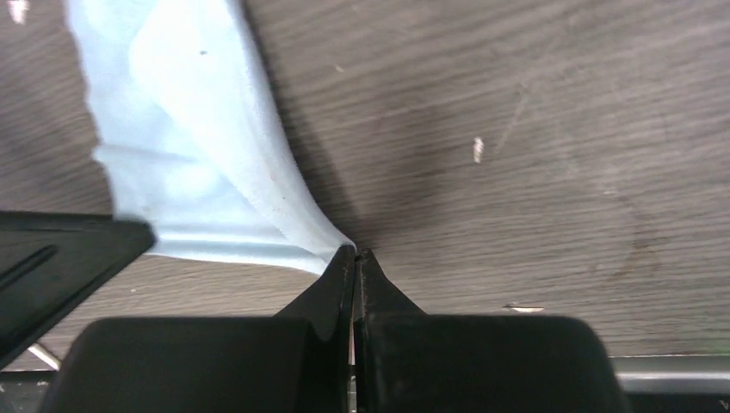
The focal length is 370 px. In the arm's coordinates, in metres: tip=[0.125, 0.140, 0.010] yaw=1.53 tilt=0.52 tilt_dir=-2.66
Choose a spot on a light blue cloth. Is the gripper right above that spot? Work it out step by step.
Light blue cloth: pixel (194, 155)
Where the gripper would land: (356, 249)
Offset right in the image ≈ -0.069 m
Offset up in the image ≈ 0.037 m
Image right, in the arm's axes = (cos(yaw), sin(yaw)) = (cos(1.53), sin(1.53)) = (0.041, 0.999)
Image up, in the arm's axes = (-sin(yaw), cos(yaw)) = (-0.999, 0.041)
Move = offset right * image right + offset up * image up = -0.069 * (0.041, 0.999) + 0.037 * (-0.999, 0.041) = (-0.040, -0.067) m
Goal = tip + move = (0.125, 0.140) + (-0.040, -0.067) = (0.085, 0.073) m
Length of the move = sqrt((-0.040)^2 + (-0.067)^2) = 0.078 m
Lined up (within 0.02 m)? 0.078 >= 0.02, so no
